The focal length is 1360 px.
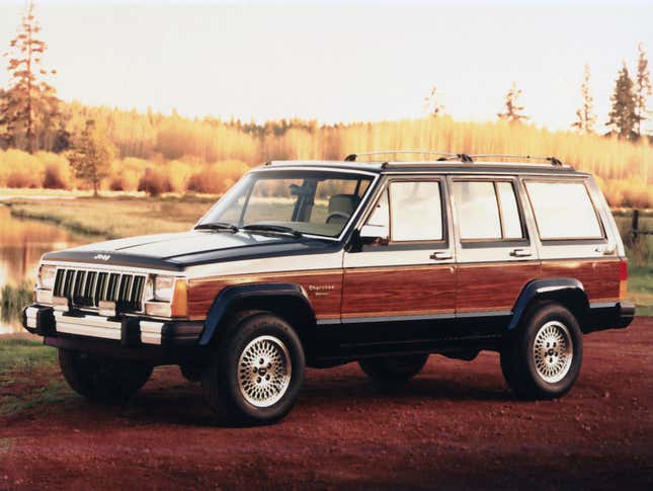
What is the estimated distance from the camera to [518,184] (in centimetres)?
1272

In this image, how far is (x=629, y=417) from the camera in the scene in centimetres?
1167

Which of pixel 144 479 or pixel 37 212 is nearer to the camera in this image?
pixel 144 479

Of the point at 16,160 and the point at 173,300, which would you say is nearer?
the point at 173,300

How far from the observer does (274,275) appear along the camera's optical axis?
35.1 feet

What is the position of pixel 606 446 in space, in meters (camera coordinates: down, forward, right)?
(1.52, 10.24, 2.12)

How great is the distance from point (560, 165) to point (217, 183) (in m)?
41.2

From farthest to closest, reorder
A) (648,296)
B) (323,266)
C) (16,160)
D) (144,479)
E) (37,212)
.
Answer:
1. (16,160)
2. (37,212)
3. (648,296)
4. (323,266)
5. (144,479)

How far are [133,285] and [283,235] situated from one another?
149 centimetres

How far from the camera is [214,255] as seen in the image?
10.5 metres

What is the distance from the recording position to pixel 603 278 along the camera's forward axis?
13250mm

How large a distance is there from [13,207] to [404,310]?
51060mm

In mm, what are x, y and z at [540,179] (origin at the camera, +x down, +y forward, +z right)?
(-628, 12953, 2039)

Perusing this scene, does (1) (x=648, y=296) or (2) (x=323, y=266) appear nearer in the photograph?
(2) (x=323, y=266)

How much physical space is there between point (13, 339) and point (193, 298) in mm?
8797

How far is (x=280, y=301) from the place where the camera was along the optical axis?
1084cm

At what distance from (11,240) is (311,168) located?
34877 millimetres

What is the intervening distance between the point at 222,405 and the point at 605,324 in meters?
4.53

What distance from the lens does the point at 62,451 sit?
31.8 feet

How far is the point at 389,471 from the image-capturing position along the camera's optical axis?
359 inches

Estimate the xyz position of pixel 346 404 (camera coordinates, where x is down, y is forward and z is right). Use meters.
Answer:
(1.43, 12.20, 0.18)

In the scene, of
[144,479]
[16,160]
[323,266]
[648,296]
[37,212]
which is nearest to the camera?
[144,479]

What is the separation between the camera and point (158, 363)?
1041 cm
